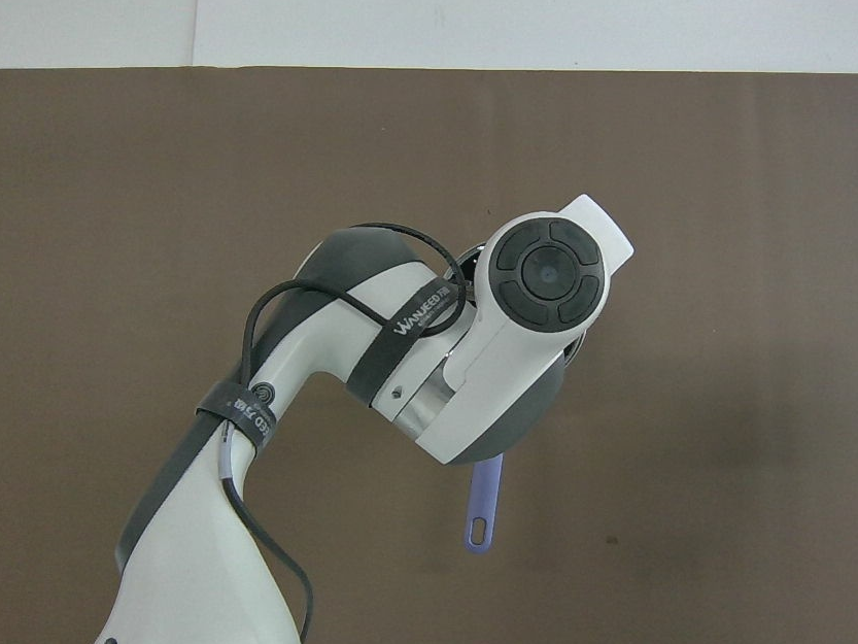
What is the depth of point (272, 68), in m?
0.926
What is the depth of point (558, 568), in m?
0.849
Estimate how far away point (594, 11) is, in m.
0.949
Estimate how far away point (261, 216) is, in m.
0.898
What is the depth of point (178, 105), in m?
0.925
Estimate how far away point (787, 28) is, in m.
0.943
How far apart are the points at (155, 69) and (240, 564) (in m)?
0.795
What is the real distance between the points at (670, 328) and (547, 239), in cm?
51.2
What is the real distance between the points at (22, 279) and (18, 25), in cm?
34.9
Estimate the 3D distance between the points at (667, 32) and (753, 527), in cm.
64.9
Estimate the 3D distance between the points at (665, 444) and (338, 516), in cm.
40.8
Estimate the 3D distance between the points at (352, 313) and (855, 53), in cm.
84.5
